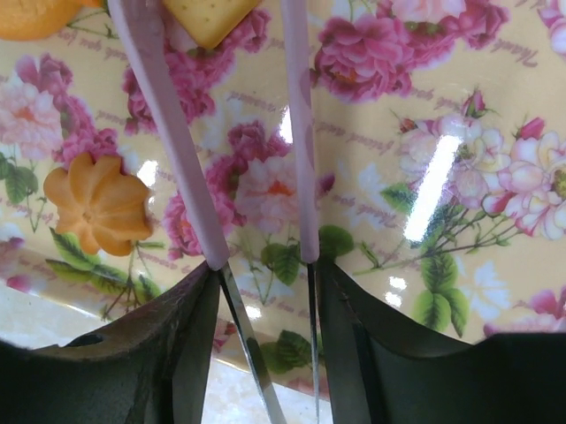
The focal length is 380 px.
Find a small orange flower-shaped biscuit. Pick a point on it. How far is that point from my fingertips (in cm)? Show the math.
Where the fingertips would meet: at (269, 267), depth ≈ 14.9 cm
Small orange flower-shaped biscuit: at (99, 201), depth ≈ 14.5 cm
Forward = object depth - fingertip depth = 14.5 - 14.9 = -0.4 cm
Right of the fingertips ≈ -6.5 cm
Down from the fingertips ≈ -2.5 cm
Straight-line distance = √(forward² + right² + down²) = √((-0.4)² + (-6.5)² + (-2.5)²) = 7.0 cm
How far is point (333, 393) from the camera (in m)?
0.110
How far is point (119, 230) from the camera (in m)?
0.151
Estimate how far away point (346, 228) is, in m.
0.148
